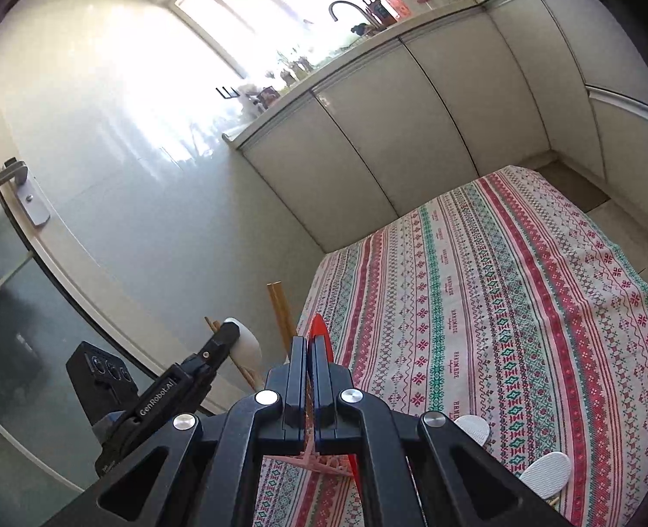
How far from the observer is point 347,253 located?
0.657 meters

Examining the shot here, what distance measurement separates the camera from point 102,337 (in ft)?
1.034

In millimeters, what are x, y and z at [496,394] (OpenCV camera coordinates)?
(189, 137, 218)

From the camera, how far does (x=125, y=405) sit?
143mm

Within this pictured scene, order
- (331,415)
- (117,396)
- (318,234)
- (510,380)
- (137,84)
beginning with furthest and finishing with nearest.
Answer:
(318,234) > (137,84) > (510,380) > (117,396) > (331,415)

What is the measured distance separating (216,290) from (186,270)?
0.347ft

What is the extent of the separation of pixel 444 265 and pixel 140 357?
1.771 feet

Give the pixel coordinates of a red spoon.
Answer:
(321, 329)

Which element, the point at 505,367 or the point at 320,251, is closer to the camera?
the point at 505,367

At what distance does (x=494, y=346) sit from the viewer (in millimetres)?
258

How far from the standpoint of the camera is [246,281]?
810 millimetres

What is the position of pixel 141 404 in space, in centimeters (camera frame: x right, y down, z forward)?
(-11.7, 9.0, 12.4)

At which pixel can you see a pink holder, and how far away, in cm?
[321,463], 21.3 cm

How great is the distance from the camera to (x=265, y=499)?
25.8cm

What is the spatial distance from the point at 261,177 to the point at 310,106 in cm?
38.9

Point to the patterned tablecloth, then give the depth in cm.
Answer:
(491, 309), 30.7 cm

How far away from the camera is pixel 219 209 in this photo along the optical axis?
0.830 meters

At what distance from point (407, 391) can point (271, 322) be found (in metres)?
0.602

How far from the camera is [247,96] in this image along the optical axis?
1327 millimetres

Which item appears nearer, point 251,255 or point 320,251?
point 251,255
